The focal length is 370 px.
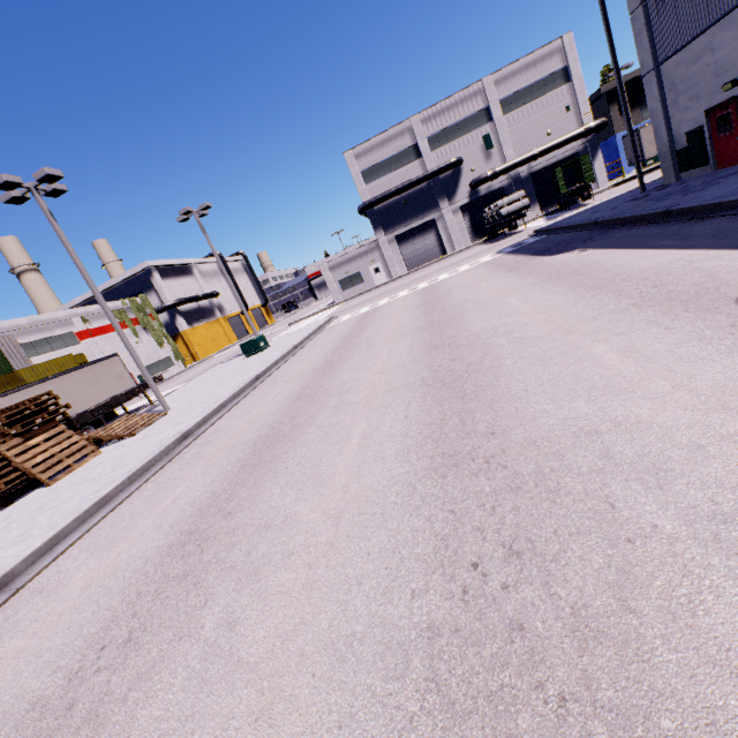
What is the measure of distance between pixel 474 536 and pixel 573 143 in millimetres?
48552

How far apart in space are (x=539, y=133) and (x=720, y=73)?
29.7 metres

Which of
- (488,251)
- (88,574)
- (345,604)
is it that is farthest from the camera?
(488,251)

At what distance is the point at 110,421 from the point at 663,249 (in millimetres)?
31706

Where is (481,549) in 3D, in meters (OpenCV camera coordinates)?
(0.87, 1.40, 2.87)

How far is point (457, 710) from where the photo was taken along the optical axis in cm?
197

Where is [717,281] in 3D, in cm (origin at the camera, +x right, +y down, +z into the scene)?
(535, -134, 566)

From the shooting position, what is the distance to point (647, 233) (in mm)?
10844

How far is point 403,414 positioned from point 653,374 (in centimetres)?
326

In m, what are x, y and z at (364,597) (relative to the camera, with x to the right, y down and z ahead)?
(-0.03, 1.80, 2.90)

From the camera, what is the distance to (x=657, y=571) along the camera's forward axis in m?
2.20

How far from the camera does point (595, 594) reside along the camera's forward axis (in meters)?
2.22

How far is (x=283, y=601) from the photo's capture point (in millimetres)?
3227

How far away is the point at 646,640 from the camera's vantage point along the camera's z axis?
191 centimetres

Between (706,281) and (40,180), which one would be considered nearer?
(706,281)

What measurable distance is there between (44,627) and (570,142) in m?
49.2

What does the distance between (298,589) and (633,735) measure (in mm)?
2469

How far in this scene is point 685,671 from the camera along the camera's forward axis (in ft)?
5.72

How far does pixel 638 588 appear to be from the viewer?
216 cm

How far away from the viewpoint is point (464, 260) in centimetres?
2945

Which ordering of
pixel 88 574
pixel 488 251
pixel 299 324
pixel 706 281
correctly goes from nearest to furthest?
pixel 88 574 < pixel 706 281 < pixel 488 251 < pixel 299 324

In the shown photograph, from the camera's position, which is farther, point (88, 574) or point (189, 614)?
point (88, 574)

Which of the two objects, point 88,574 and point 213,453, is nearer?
point 88,574
